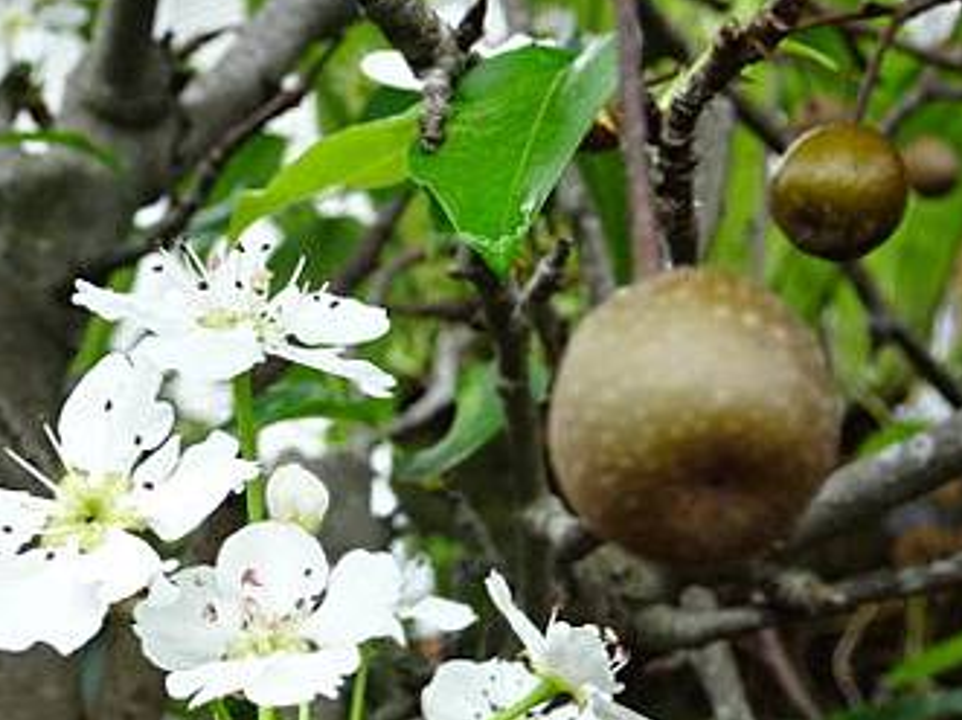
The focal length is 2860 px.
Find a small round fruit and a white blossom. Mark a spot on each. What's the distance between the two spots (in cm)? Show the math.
Small round fruit: pixel (693, 419), depth: about 23.7 cm
White blossom: pixel (85, 512), depth: about 26.2 cm
Offset in the image plane: about 5.3 cm
Depth offset = 26.2 - 23.7 = 2.5 cm
Straight-line distance = sqrt(offset in the image plane^2 + depth offset^2) = sqrt(5.3^2 + 2.5^2) = 5.9 cm
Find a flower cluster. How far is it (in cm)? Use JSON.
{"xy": [265, 561], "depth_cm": 26.5}
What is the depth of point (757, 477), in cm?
23.9
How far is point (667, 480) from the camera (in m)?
0.24
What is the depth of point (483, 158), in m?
0.27
